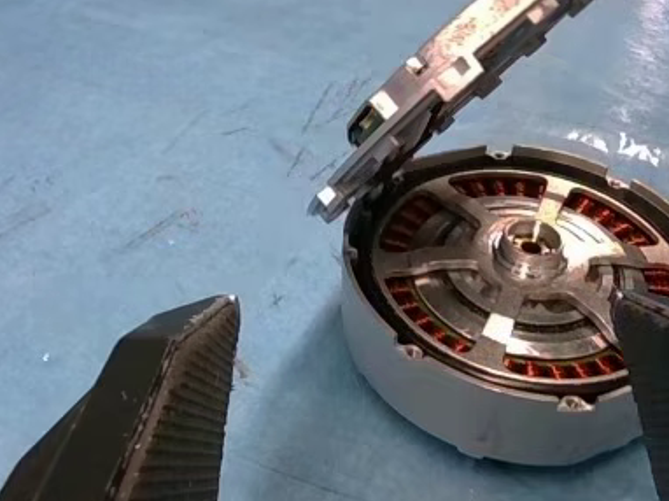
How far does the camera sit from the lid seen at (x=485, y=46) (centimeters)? 12.7 cm
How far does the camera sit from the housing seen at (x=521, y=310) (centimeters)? 15.8 cm
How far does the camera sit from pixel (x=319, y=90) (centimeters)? 29.9 cm
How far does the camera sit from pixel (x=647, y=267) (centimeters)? 16.8 cm
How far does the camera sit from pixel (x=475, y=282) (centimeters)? 16.6 cm
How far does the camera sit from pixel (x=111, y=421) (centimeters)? 7.1 cm
